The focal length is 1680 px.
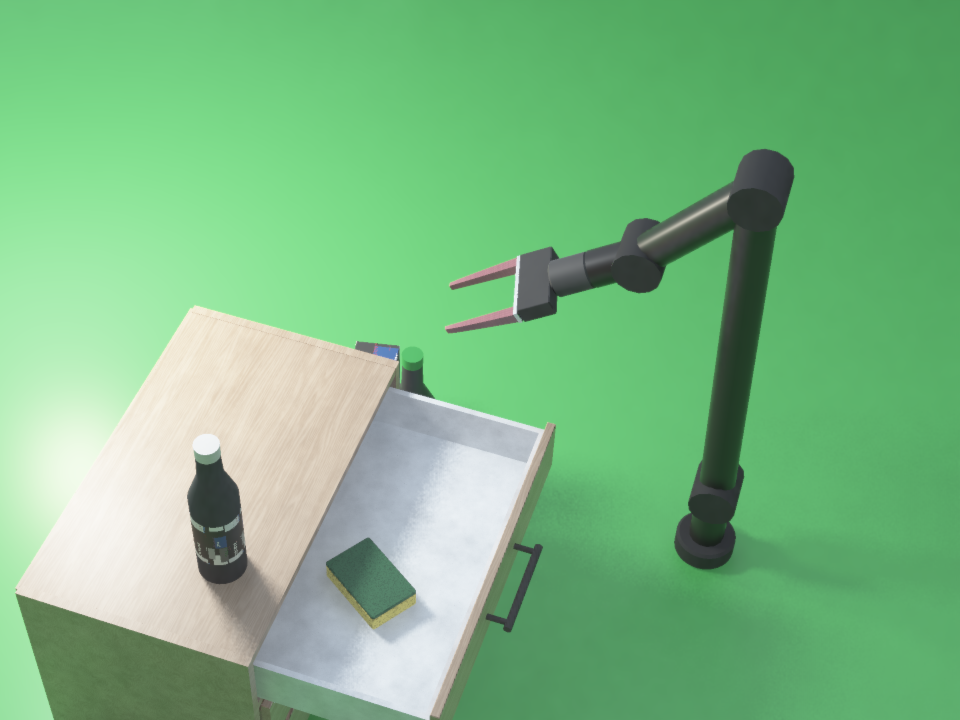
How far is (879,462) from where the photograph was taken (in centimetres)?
259.8

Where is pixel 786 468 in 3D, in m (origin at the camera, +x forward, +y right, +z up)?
(2.583, 0.472, -0.167)

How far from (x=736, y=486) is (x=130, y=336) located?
3.338ft

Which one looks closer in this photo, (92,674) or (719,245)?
(92,674)

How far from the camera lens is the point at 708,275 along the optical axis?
9.374 ft

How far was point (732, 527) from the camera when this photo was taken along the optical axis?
2464 mm

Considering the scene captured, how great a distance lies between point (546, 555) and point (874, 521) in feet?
1.64

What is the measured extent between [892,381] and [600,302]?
0.49 m

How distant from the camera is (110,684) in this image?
2.10 meters

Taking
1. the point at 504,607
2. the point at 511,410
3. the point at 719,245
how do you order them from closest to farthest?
1. the point at 504,607
2. the point at 511,410
3. the point at 719,245

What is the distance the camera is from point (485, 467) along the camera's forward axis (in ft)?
7.48

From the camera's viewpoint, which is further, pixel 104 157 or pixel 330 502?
pixel 104 157

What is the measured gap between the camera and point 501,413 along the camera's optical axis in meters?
2.64

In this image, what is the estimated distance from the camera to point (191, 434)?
7.129 feet

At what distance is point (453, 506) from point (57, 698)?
57.0cm

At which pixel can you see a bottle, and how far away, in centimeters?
(216, 515), 191.9 centimeters

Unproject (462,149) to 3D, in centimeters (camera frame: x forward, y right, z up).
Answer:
(305.1, -3.2, 38.3)

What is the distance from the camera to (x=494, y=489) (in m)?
2.26
